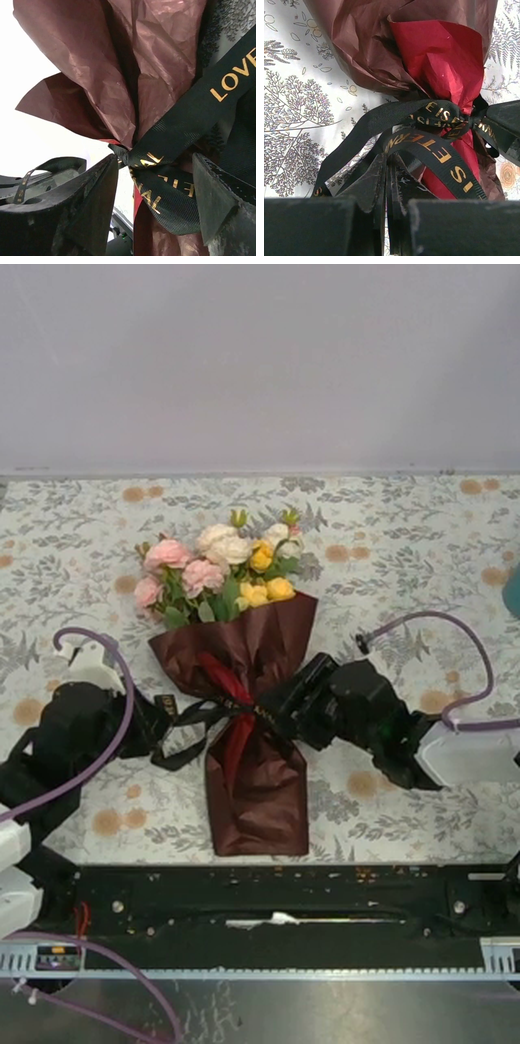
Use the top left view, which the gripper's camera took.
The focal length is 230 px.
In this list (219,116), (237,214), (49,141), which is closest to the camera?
(237,214)

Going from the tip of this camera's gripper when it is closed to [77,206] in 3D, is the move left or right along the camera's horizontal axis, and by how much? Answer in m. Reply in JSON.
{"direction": "left", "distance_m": 0.034}

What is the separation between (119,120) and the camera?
15.4 centimetres

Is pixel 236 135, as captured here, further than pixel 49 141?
No

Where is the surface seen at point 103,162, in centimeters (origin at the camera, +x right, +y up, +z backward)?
(-1.3, -1.9, -12.6)

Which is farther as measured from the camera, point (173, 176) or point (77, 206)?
point (173, 176)

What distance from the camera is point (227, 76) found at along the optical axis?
111mm

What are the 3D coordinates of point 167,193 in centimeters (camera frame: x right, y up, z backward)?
(2.4, -3.9, -13.4)

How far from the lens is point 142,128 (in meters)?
0.153

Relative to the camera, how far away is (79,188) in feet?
0.298

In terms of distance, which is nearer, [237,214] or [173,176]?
[237,214]

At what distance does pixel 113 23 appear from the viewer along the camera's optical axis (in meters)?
0.162

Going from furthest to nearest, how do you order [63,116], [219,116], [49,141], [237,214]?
[49,141] → [63,116] → [219,116] → [237,214]

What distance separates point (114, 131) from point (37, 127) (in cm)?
55.5

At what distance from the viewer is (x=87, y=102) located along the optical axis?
182 mm

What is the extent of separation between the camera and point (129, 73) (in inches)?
6.40

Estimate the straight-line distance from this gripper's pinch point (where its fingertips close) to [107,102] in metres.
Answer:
0.048

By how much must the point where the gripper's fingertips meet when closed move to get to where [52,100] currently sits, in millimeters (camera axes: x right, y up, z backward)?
(-72, 40, -27)

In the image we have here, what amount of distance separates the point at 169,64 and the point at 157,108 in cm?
2.8

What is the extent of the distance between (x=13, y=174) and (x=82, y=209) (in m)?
0.642

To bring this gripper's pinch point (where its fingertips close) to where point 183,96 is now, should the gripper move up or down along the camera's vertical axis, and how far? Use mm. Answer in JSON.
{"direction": "up", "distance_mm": 37}

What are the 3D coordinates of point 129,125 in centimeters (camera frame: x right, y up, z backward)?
(0.1, 0.2, -15.5)

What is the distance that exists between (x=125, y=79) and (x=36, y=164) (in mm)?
582

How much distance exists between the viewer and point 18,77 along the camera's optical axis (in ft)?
2.078

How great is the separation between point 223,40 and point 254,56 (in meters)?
0.051

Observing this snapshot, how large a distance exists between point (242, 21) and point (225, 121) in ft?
0.216

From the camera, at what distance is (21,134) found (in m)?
0.647
